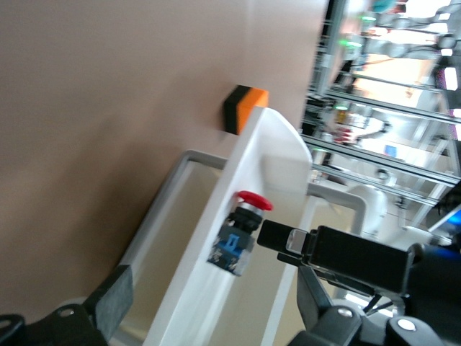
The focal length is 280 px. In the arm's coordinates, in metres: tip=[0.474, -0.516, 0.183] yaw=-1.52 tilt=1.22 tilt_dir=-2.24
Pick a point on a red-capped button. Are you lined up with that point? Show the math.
Red-capped button: pixel (252, 198)
Where the gripper would land if lowered vertically: (7, 185)
Offset right in the image ≈ 0.097 m
Offset up in the image ≈ -0.030 m
Image right, in the arm's axes = (cos(yaw), sin(yaw)) = (cos(-1.52), sin(-1.52)) = (0.051, -0.999)
Image up, in the arm's axes = (-sin(yaw), cos(yaw)) = (0.999, 0.051)
Move = offset right * image right + offset up * image up = 0.097 * (0.051, -0.999) + (-0.030) * (0.999, 0.051) = (-0.025, -0.098) m
New position = tip + move = (0.474, -0.516) + (-0.025, -0.098) = (0.449, -0.614) m
Distance to move = sqrt((-0.025)^2 + (-0.098)^2) = 0.101 m
Lined up (within 0.02 m)? 0.101 >= 0.02, so no
